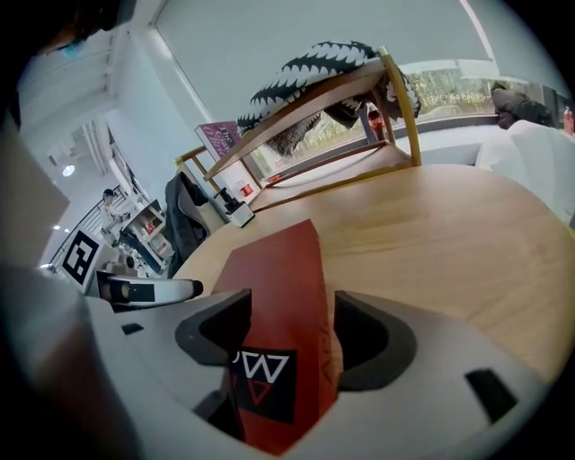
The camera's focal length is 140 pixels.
spatial distance pixel [340, 249] to the book at [279, 269] (cm): 8.3
nearest pick (pixel [349, 258], pixel [300, 225]): pixel [349, 258]
the book at [279, 269] depth (cm): 15.7
